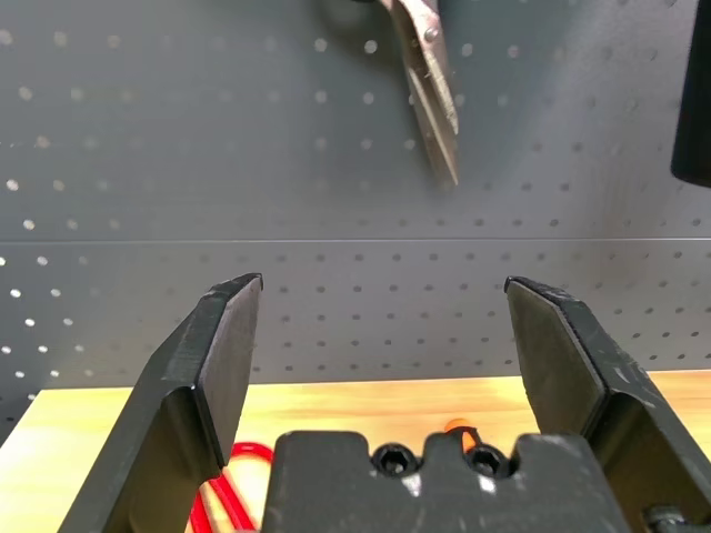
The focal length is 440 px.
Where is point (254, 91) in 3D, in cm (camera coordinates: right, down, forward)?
(-4.9, -8.7, 21.7)

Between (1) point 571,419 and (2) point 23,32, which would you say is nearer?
(1) point 571,419

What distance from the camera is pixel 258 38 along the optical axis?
20.5cm

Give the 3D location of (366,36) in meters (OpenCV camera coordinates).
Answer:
(0.006, -0.109, 0.207)

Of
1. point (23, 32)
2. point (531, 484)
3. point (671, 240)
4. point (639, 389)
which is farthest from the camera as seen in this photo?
point (671, 240)

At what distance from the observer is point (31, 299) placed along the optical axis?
27.0 cm

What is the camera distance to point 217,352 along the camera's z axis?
0.089m

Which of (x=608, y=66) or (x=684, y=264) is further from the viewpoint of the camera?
(x=684, y=264)

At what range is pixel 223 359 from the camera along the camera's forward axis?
93 mm

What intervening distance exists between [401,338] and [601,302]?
0.141 meters

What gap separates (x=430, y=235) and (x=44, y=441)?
274 millimetres

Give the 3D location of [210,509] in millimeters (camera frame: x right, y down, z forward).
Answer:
(-81, 137, 245)

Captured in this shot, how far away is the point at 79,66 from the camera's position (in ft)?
0.677

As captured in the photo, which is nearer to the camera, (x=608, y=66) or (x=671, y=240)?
(x=608, y=66)

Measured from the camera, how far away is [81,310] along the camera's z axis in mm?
277

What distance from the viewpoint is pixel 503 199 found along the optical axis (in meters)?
0.257

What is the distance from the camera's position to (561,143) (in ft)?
0.792

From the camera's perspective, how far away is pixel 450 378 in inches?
12.97

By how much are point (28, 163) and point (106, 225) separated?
0.154 ft

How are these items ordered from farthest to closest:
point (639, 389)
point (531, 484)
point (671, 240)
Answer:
1. point (671, 240)
2. point (639, 389)
3. point (531, 484)

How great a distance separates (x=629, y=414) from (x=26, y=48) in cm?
26.7

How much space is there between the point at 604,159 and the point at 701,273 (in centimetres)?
12.2

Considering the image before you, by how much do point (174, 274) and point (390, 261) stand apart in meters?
0.132
